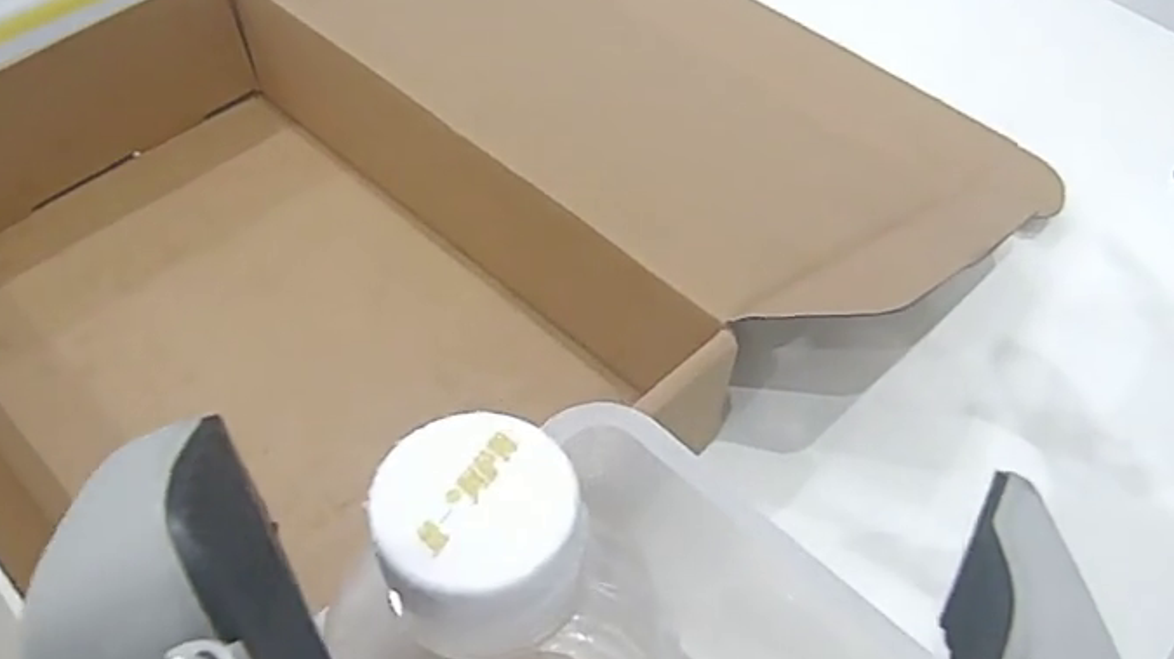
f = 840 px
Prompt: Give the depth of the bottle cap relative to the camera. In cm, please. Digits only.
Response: 11.2

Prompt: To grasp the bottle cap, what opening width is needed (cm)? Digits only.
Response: 2.8

